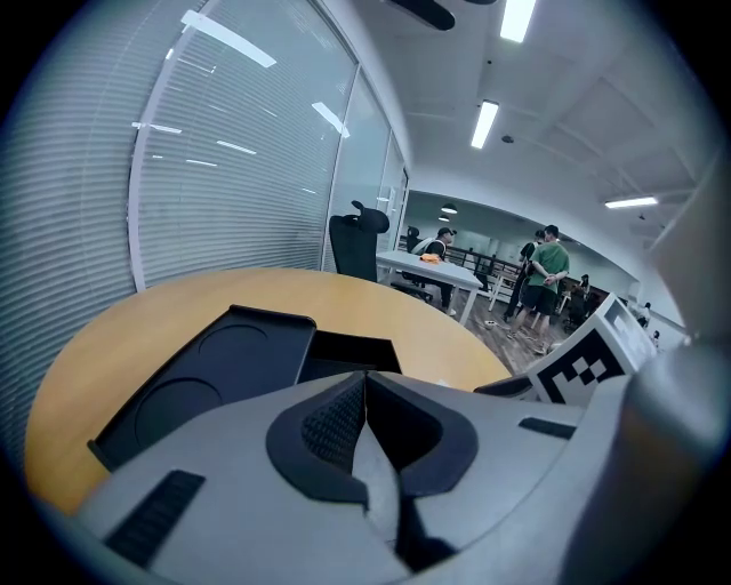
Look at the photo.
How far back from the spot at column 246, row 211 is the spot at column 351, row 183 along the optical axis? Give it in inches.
Looks like 27.0 inches.
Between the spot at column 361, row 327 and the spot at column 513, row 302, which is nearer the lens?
That's the spot at column 361, row 327.
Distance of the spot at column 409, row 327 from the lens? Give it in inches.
16.2 inches, roughly.
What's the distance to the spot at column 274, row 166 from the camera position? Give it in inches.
Close to 24.9 inches.
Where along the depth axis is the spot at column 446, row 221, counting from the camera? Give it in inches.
It's about 161.6 inches away.
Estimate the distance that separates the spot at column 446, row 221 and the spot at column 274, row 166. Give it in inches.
Straight line: 176.8 inches.
